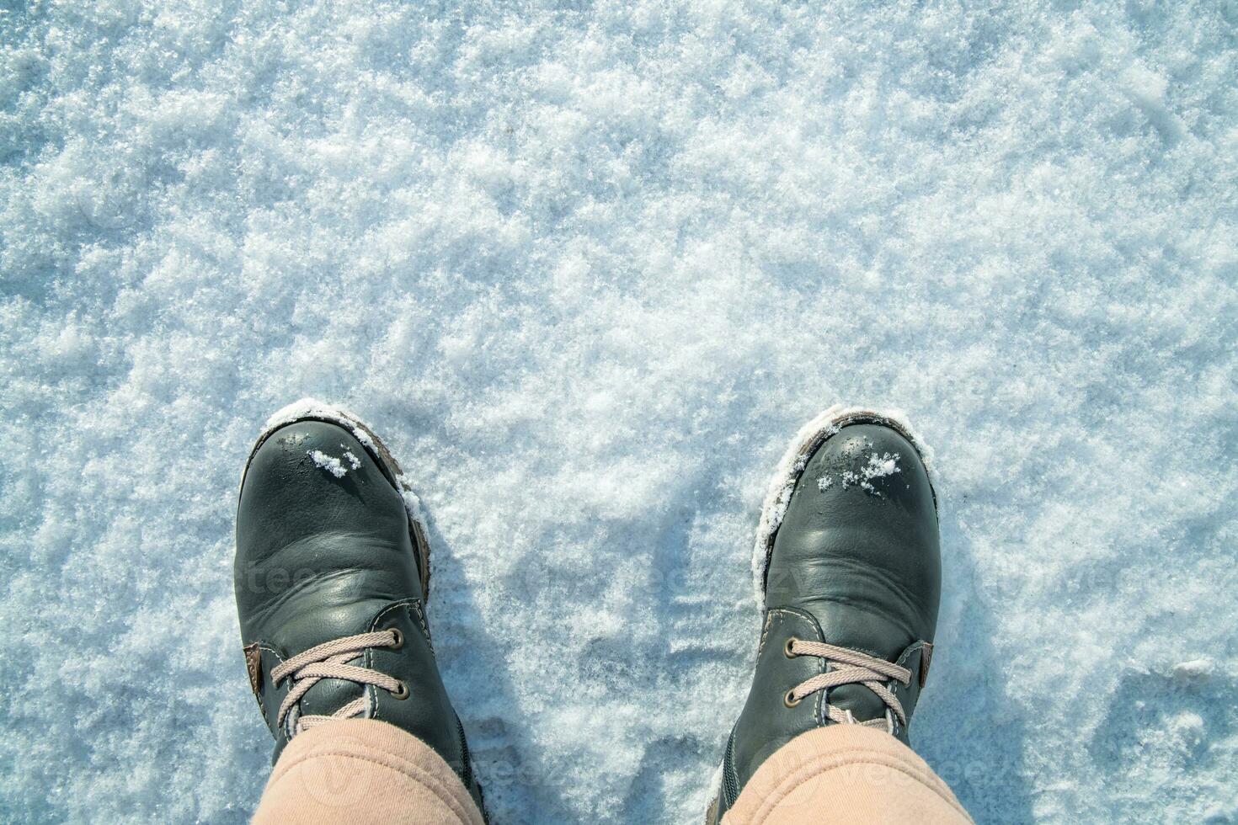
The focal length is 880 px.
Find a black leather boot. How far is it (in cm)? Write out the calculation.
Pixel: (338, 585)
Endpoints: (290, 407), (479, 808)
Apparent size = sqrt((479 - 290)**2 + (808 - 407)**2) = 443 px
True size ~ 23.5 cm
Distance from the camera = focal length * true size / apparent size = 880 * 23.5 / 443 = 46.7 cm
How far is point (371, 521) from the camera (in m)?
0.468
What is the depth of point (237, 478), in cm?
49.1
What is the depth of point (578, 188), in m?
0.495
